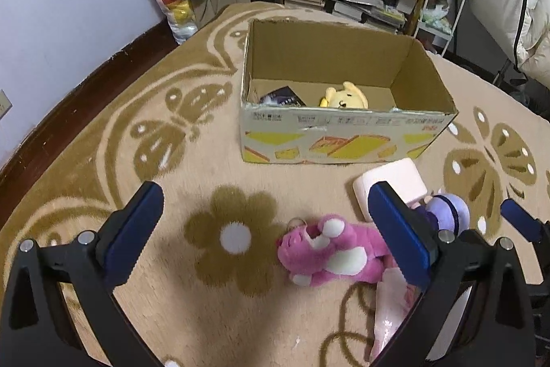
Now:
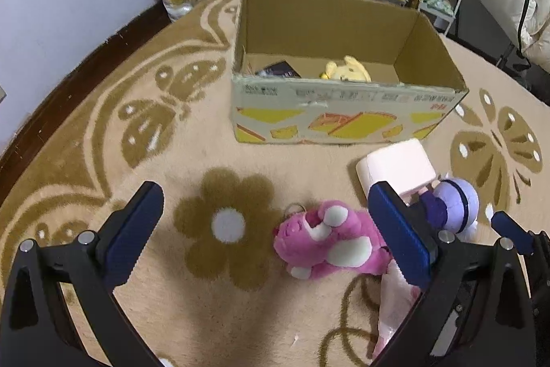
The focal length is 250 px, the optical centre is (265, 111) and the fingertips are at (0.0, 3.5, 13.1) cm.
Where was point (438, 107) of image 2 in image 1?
[429, 128]
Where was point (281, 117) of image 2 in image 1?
[284, 139]
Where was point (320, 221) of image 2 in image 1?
[319, 232]
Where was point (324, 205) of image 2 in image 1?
[323, 219]
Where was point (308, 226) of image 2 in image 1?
[309, 237]
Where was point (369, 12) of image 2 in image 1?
[367, 39]
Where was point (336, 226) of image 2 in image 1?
[334, 237]
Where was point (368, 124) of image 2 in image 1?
[364, 145]
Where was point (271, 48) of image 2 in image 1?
[275, 74]
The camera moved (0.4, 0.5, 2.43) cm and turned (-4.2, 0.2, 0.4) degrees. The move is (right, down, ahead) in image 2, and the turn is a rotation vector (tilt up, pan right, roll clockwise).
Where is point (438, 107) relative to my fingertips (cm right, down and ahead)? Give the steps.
In image 1: (429, 128)
Lens distortion: too large to triangulate
Estimated depth ~ 21.7 cm
Right of the camera ~ 18.1 cm
Down from the camera ~ -0.5 cm
From the fingertips = (right, down, depth) - fingertips = (18.1, -0.5, 21.7) - (0.0, 3.5, 13.1) = (18.1, -4.0, 8.6) cm
Is that point where the fingertips would close? no
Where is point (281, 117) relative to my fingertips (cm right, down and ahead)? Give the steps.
In image 1: (284, 139)
Lens distortion: small
With the camera's turn undone = (284, 139) rotated by (4.2, -0.2, -0.4) degrees = (283, 120)
Disparity in y = 120 - 117 = 3 px, too small to triangulate
Estimated depth ~ 22.7 cm
Right of the camera = (x - centre x) * depth / focal length = (281 - 265) * 22.7 / 250 = 1.5 cm
Down from the camera = (y - centre y) * depth / focal length = (117 - 111) * 22.7 / 250 = 0.5 cm
From the fingertips = (right, down, depth) - fingertips = (1.5, 0.5, 22.7) - (0.0, 3.5, 13.1) = (1.5, -3.0, 9.6) cm
Is that point where the fingertips would close? no
